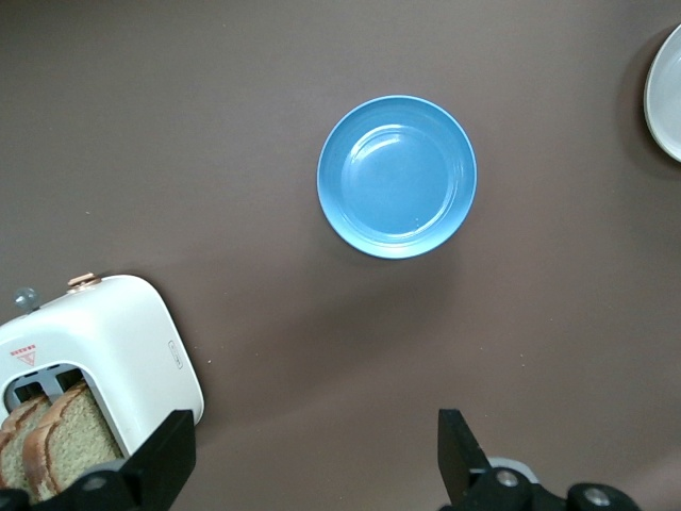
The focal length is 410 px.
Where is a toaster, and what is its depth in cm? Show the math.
Location: (110, 334)
Edges: (55, 300), (123, 453)
Size in pixels = √((123 − 55)² + (453 − 300)²) = 167 px
Actual size ≈ 17.1 cm
Distance = focal length × actual size ÷ size in pixels = 410 × 17.1 ÷ 167 = 42.0 cm
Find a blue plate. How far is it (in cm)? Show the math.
Location: (396, 170)
Edges: (396, 96), (396, 258)
Size in pixels = 258 − 96 = 162 px
Actual size ≈ 19.7 cm
Distance = focal length × actual size ÷ size in pixels = 410 × 19.7 ÷ 162 = 49.9 cm
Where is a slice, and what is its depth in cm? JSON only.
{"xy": [71, 439], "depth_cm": 36.7}
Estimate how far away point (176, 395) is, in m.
0.485
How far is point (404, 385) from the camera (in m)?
0.588
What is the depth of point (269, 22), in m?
0.488
